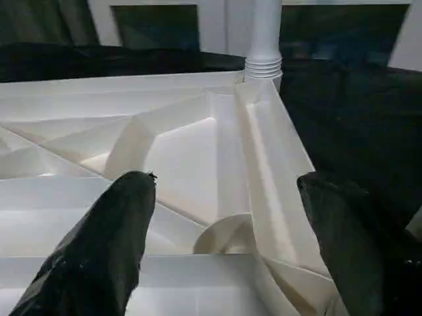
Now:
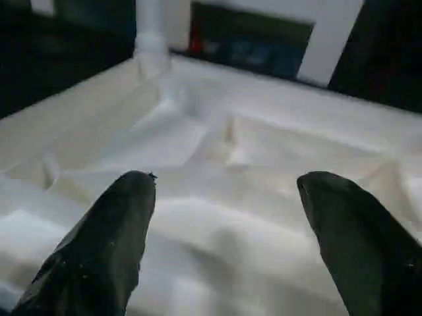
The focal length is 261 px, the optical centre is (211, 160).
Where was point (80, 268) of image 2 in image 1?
on the gripper
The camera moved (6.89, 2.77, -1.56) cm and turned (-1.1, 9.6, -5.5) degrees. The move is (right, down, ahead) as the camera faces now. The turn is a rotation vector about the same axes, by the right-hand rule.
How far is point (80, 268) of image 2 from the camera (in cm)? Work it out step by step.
Same point in image 1: it moves with the camera, so can't triangulate
Depth by eye ≈ 6.0 cm
